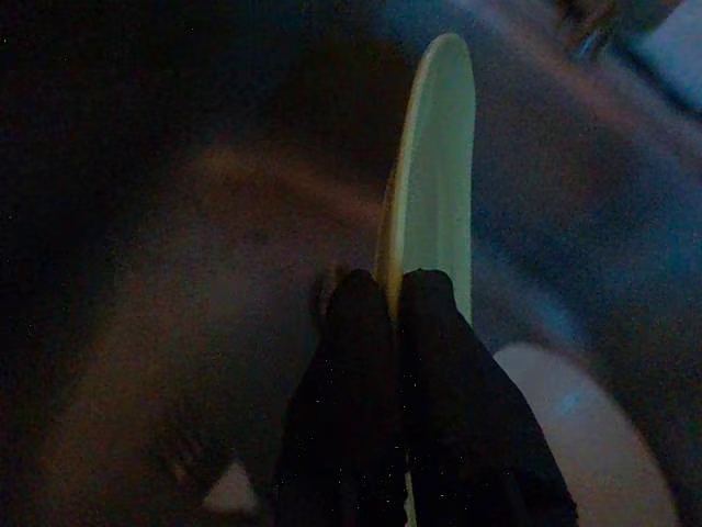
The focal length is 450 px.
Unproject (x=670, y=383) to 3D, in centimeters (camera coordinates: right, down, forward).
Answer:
(25.8, 9.4, 35.4)

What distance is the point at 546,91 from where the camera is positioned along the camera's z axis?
279mm

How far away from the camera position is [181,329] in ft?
0.839

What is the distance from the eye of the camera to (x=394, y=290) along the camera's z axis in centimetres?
9.3

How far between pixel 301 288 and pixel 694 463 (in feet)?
1.058

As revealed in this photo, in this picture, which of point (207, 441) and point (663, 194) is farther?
point (663, 194)

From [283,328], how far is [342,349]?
21.9 centimetres

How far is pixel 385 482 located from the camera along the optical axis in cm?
5.8

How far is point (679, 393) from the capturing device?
1.144 ft

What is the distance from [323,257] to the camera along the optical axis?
1.058 feet

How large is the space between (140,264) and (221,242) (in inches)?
1.98

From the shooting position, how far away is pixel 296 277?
307mm

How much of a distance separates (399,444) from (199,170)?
0.245 meters

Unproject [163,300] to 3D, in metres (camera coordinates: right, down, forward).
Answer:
(-0.109, 0.019, 0.257)

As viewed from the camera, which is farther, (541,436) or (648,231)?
(648,231)

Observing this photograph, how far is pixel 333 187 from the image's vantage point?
32.7 centimetres

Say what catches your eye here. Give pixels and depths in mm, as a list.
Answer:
- thin green plate (439, 187): 197 mm

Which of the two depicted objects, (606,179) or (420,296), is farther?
(606,179)
